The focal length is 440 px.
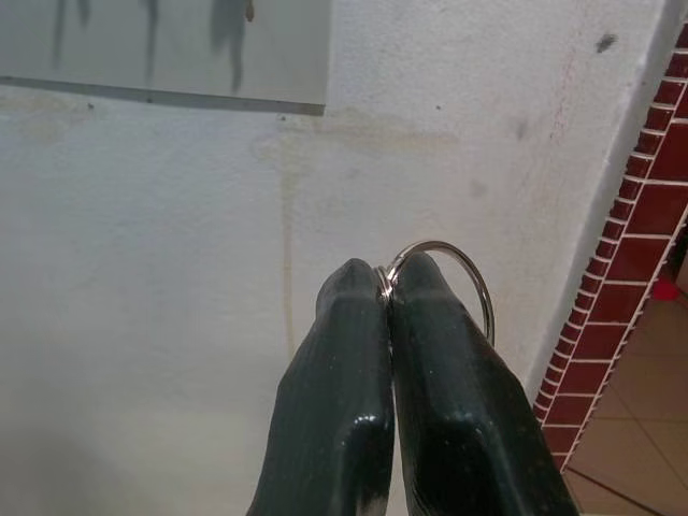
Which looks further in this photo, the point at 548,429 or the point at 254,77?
the point at 548,429

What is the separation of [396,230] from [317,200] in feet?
0.282

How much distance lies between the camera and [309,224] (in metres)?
0.447

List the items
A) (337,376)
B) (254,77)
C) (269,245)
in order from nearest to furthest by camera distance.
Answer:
1. (337,376)
2. (254,77)
3. (269,245)

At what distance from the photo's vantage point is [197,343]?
0.521 m

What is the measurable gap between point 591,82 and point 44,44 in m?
0.475

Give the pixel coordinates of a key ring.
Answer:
(450, 274)

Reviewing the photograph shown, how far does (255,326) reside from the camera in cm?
50.8

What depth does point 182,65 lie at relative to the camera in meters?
0.376

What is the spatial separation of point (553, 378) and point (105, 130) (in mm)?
549

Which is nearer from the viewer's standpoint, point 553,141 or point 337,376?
point 337,376

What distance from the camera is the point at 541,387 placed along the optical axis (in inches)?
21.03

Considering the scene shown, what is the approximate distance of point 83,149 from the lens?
41.7cm

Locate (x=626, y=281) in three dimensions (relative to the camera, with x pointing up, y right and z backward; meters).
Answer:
(-0.026, 0.288, -0.443)

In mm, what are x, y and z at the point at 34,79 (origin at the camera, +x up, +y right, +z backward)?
(157, -273, -387)

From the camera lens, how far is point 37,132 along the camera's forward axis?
411 mm

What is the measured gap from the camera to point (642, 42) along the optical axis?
37.0 centimetres

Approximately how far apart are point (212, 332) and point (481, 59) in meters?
0.401
